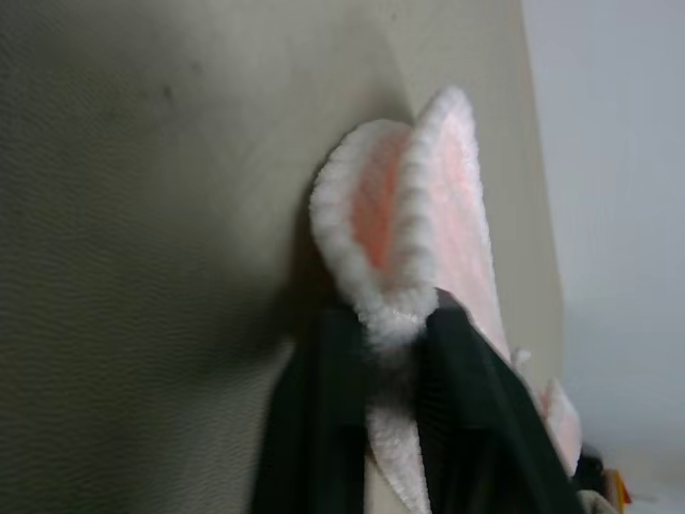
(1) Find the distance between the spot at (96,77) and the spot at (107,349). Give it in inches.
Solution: 1.7 in
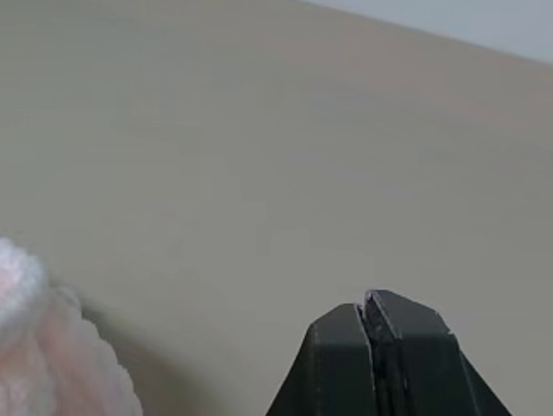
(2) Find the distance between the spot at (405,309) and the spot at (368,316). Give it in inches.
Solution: 0.2 in
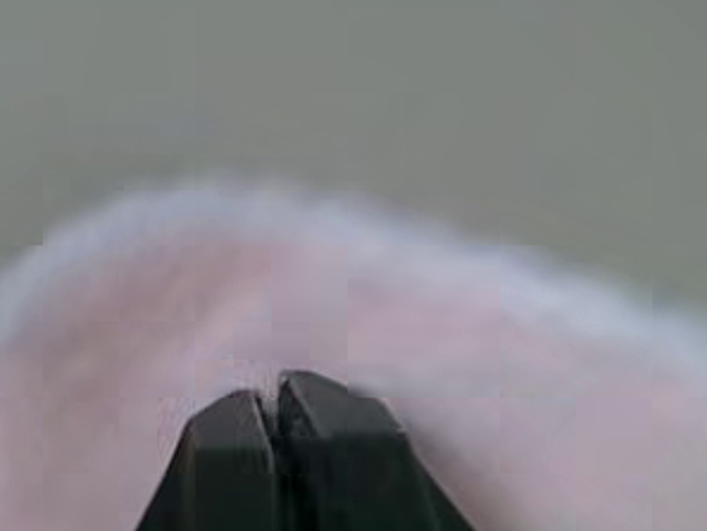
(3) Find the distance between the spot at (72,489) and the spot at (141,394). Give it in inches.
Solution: 0.5 in
